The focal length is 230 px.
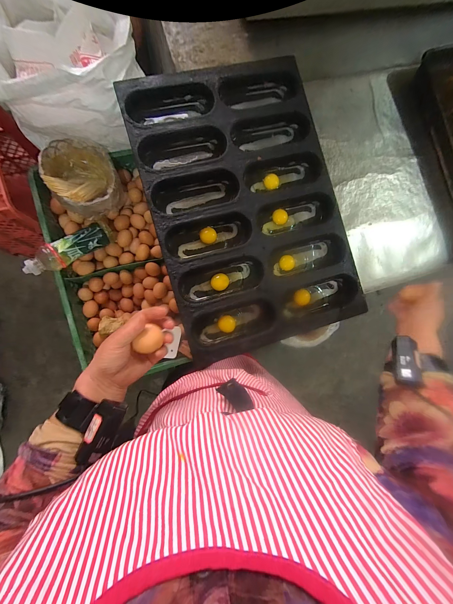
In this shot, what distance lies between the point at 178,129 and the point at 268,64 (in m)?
0.25

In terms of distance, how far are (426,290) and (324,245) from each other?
0.21 meters

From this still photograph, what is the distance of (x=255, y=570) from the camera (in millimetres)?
141

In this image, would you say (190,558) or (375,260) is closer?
(190,558)

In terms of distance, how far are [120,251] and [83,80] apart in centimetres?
39.4

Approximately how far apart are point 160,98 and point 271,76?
0.26 metres

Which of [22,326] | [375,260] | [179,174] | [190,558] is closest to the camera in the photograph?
[190,558]

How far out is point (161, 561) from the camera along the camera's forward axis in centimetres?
14.5

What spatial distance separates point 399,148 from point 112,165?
766 millimetres

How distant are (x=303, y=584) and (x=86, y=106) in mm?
838

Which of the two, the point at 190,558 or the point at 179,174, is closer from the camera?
the point at 190,558

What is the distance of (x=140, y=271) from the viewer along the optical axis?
0.73m

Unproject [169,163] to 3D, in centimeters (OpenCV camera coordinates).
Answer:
(-12.5, -30.8, 51.4)

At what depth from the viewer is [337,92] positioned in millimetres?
582

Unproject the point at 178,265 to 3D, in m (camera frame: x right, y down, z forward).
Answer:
(-0.094, -0.072, 0.460)

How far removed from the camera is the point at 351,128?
22.99 inches

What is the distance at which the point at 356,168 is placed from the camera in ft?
1.91

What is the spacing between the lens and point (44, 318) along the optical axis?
1.17 meters

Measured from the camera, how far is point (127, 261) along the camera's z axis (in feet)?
2.40

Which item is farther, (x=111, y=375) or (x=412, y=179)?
(x=412, y=179)

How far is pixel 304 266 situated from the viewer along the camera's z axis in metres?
0.54

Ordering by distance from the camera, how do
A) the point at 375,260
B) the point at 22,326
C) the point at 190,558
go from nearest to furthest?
the point at 190,558 < the point at 375,260 < the point at 22,326

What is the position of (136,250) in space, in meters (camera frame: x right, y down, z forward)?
(-0.282, -0.161, 0.729)
